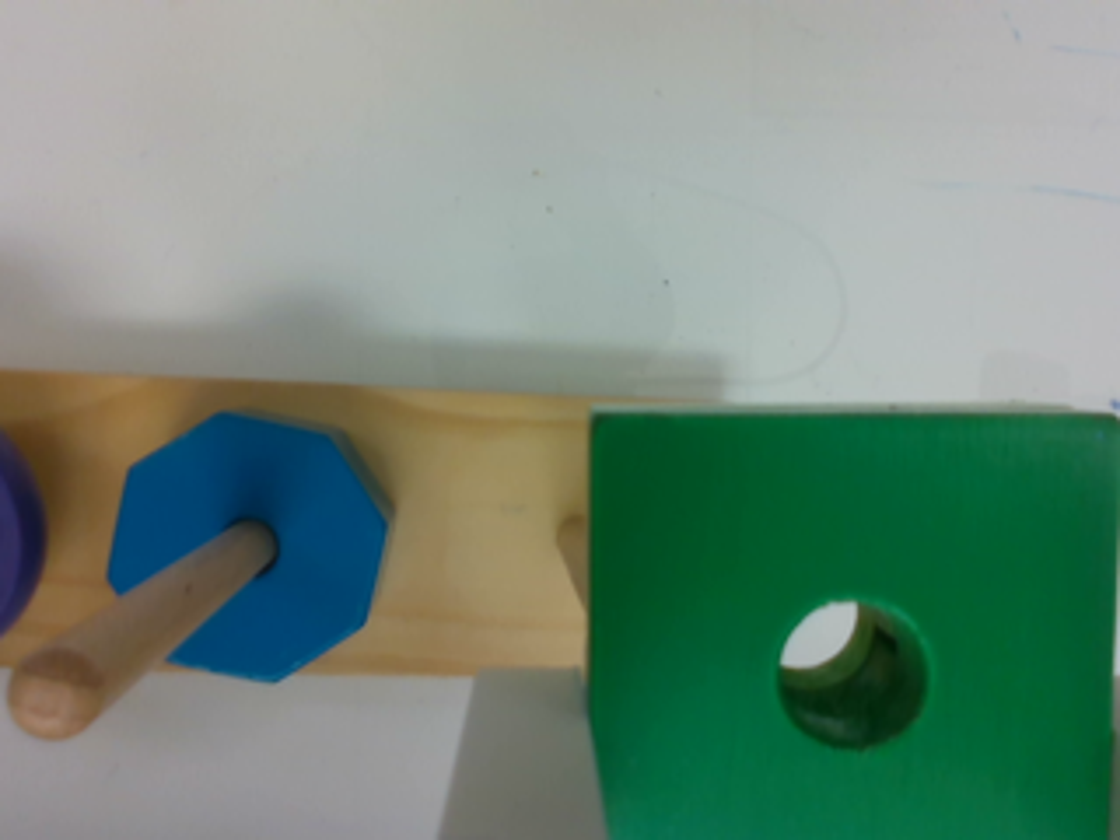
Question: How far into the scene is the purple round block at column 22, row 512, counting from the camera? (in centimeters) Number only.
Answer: 28.1

